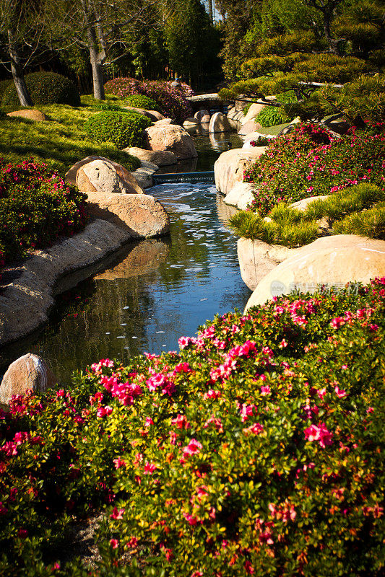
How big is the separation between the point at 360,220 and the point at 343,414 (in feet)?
11.9

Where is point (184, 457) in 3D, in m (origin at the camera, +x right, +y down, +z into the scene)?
(-0.04, 0.90, 2.46)

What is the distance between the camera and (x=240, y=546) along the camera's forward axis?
7.30ft

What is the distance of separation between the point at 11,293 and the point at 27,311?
35 centimetres

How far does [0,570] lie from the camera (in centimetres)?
217

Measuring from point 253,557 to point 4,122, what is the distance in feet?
64.5

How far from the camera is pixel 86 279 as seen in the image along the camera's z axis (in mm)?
8664

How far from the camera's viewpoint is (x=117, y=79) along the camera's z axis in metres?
34.3

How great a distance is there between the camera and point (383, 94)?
886cm

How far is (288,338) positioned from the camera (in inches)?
156

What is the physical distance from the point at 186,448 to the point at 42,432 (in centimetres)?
131

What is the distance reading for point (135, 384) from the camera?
3469 mm

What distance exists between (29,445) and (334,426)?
2.00m

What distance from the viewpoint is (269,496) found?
2277 mm

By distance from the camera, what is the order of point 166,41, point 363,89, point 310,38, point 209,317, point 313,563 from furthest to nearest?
point 166,41
point 310,38
point 363,89
point 209,317
point 313,563

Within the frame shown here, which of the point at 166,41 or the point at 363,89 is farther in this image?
the point at 166,41

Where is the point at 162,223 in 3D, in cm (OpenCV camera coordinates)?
(-71, -154, 1088)

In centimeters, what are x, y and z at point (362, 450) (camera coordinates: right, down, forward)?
(85, 81, 230)

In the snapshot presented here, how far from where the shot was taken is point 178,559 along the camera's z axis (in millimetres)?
2246

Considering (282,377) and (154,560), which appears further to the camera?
(282,377)

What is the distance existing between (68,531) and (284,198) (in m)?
8.34

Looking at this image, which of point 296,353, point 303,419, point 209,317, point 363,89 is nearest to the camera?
point 303,419

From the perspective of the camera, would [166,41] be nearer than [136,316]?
No
